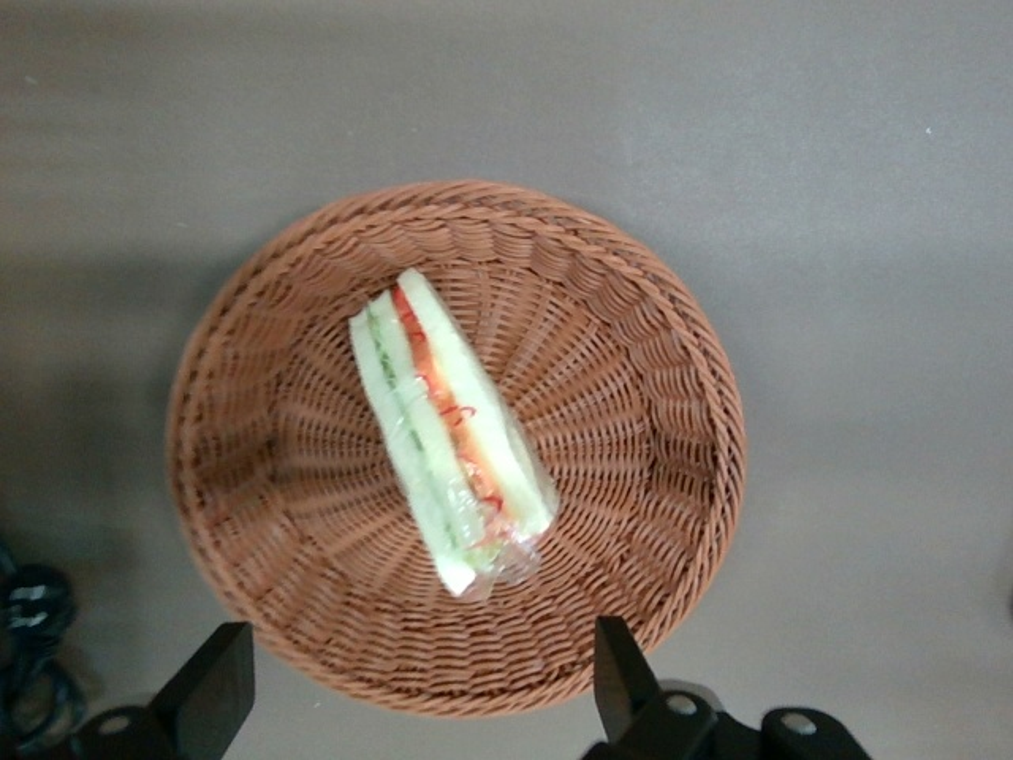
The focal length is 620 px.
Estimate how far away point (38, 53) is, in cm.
30.3
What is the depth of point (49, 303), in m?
0.34
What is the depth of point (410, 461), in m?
0.26
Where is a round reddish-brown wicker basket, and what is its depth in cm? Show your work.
Position in the image: (603, 355)
Edge pixels: (221, 595), (692, 296)
Apparent size = √((692 − 221)² + (595 − 296)²) = 558 px
Real size ≈ 28.9 cm
Distance from the camera = focal length × real size ÷ apparent size = 620 × 28.9 ÷ 558 = 32.1 cm
